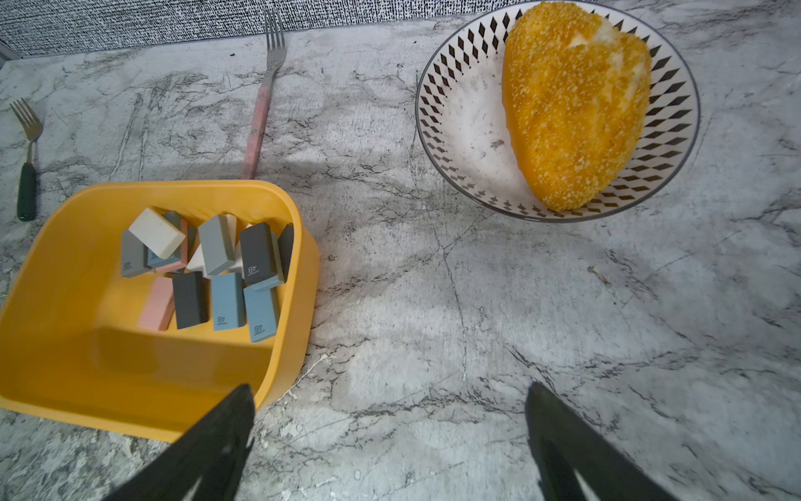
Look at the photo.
left/right + up/down from the gripper's centerline to the patterned bowl near (460, 112)
A rough figure will do. Use a full sentence. -> The horizontal and vertical correction to target the patterned bowl near (460, 112) is 6 cm right and 7 cm up.
Is the separation between the pink fork near (273, 26) and the tool tip below 70 cm? -> Yes.
How far is the dark eraser near (187, 284) in front of your fingers, counting only the direction they point? A rough figure will do. Use a full sentence. -> The along-axis distance from the fingertips to the dark eraser near (187, 284) works out to 15 cm.
Camera view: the dark eraser near (187, 284) left or right of the gripper? Use a full sentence. -> Measured against the claw, the dark eraser near (187, 284) lies left.
How far ahead of your fingertips is the patterned bowl near (460, 112), counting only the way the gripper faces? A rough figure will do. Use a full sentence. -> The remaining forward travel before the fingers are even with the patterned bowl near (460, 112) is 23 cm.
